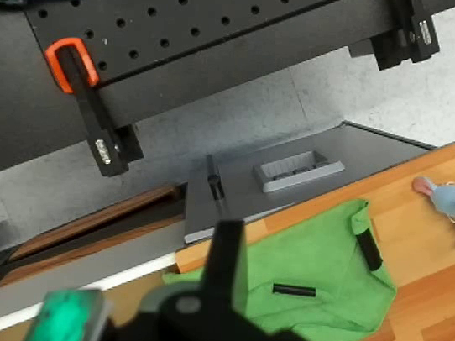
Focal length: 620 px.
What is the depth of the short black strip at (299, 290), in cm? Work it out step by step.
True size ≈ 4.8 cm
Edge pixels: (273, 288), (316, 292)
Size in the image = √((316 - 273)² + (292 - 288)²) = 43 px
Distance from the camera = focal length · true size / size in the image = 620 · 4.8 / 43 = 69.2 cm
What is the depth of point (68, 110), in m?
0.504
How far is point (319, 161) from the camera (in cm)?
92.9
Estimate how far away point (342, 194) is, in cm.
69.8
